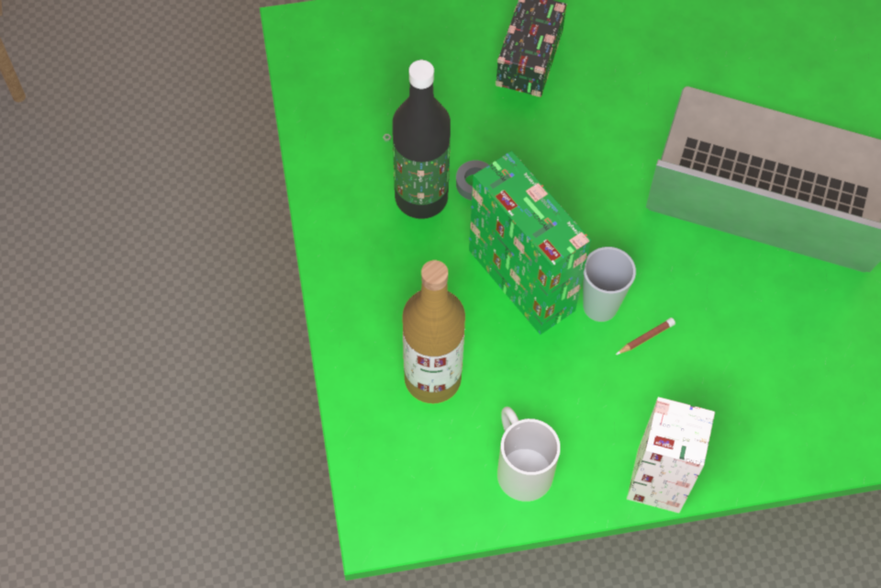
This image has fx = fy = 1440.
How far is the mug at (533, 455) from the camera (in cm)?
193.7
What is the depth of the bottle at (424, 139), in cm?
184.4
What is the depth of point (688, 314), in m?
1.945
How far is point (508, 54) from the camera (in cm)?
205.3
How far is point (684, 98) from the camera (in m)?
2.087
